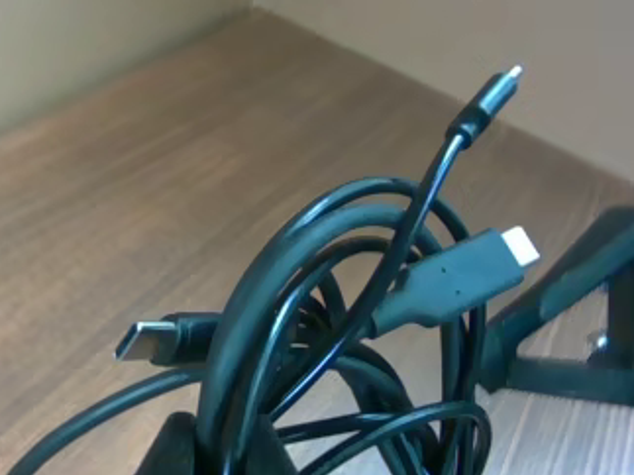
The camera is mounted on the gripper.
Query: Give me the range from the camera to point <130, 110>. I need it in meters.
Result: 0.642
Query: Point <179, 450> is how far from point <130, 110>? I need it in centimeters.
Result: 61.3
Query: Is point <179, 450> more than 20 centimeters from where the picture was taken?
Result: no
